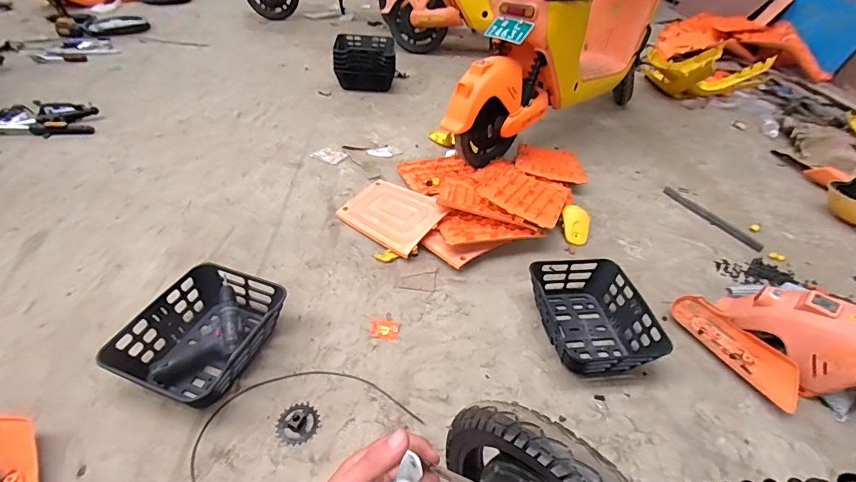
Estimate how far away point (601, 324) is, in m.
1.046
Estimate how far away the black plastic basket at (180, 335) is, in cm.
95.7
